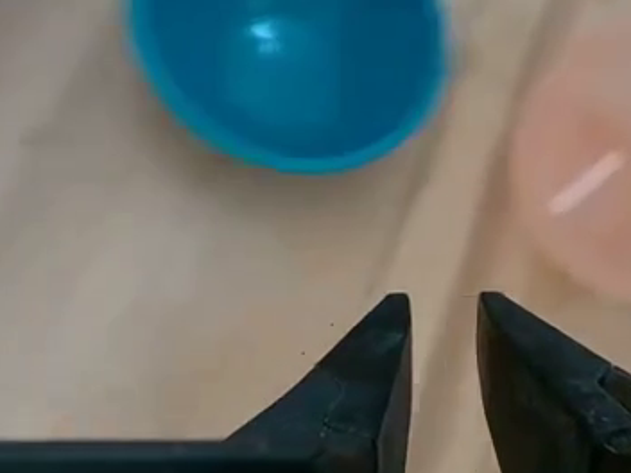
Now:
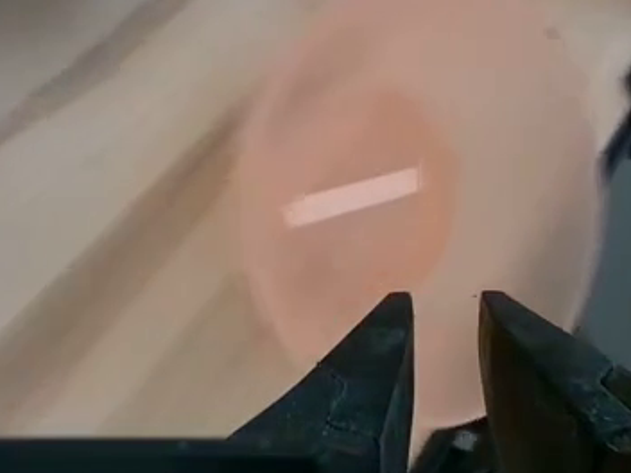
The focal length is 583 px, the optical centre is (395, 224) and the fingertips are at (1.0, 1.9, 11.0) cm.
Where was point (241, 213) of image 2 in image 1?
[526, 217]
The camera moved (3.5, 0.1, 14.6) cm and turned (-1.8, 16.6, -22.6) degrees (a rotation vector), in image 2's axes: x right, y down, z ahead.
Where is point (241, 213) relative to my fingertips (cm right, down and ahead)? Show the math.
Match in image 1: (526, 217)
Lens distortion: small
With the camera's turn undone = (526, 217) rotated by (1.8, -16.6, 22.6) degrees = (356, 217)
Shift in x = 356 - 241 = 115 px
Pixels from centre = 356 - 395 = -39 px
Depth = (focal length × move right - pixels from centre × move ahead) / shift = (583 × 3.5 - (-39) × 14.6) / 115 = (2040.5 - (-569.4)) / 115 = 2609.9 / 115 = 22.7 cm
Right of the camera = (x - centre x) × depth / focal length = (241 - 395) × 22.7 / 583 = -6.0 cm
Down from the camera = (y - centre y) × depth / focal length = (213 - 224) × 22.7 / 583 = -0.4 cm
From the fingertips = (right, down, depth) - fingertips = (-6.0, -0.4, 22.7) - (1.0, 1.9, 11.0) = (-7.0, -2.3, 11.7) cm
Between the fingers? no
